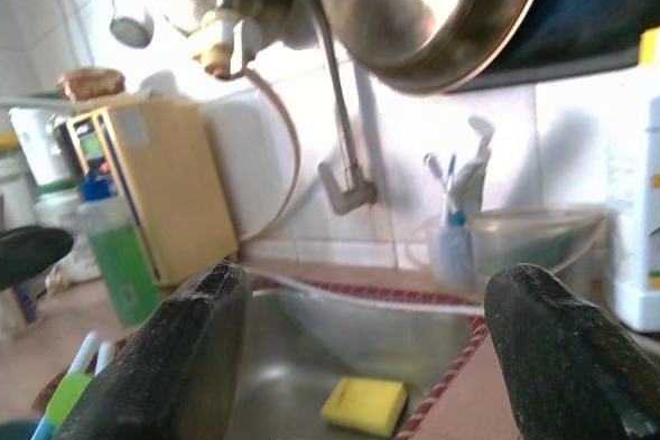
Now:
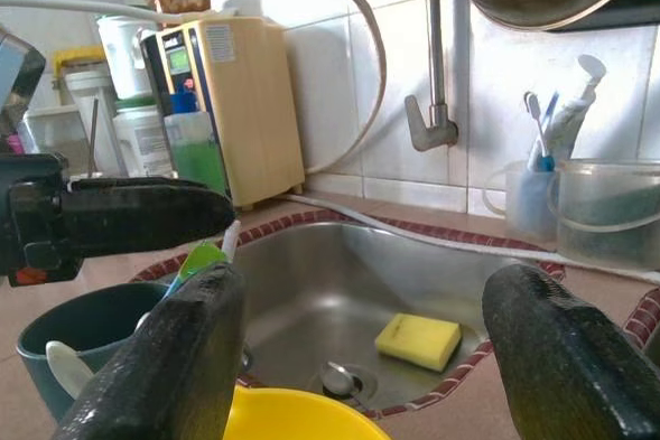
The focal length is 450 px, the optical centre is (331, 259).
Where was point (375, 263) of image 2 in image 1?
[314, 328]
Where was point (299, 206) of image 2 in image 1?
hidden
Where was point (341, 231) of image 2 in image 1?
[277, 299]
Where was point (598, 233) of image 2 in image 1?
hidden
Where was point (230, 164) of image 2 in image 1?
[154, 244]
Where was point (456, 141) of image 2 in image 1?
[376, 200]
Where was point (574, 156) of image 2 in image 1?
[484, 207]
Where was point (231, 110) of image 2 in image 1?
[150, 190]
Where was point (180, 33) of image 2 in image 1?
[90, 119]
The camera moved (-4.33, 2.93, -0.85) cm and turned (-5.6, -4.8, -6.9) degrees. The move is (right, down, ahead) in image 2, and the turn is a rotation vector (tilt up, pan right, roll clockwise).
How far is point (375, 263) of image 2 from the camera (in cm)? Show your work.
Same point in image 1: (314, 328)
Lens distortion: small
Without the rotation = (314, 328) rotated by (5.6, 4.8, 6.9) degrees = (346, 283)
Shift in x = 346 - 375 = -29 px
Pixels from centre = 346 - 331 = 15 px
Depth = (focal length × move right - pixels from centre × move ahead) / shift = (450 × (-4.33) - 15 × (-0.85)) / (-29) = (-1948.5 - (-12.75)) / (-29) = -1935.75 / (-29) = 66.8 cm
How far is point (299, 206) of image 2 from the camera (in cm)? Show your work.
Same point in image 1: hidden, so can't triangulate
Estimated depth ≈ 74.6 cm
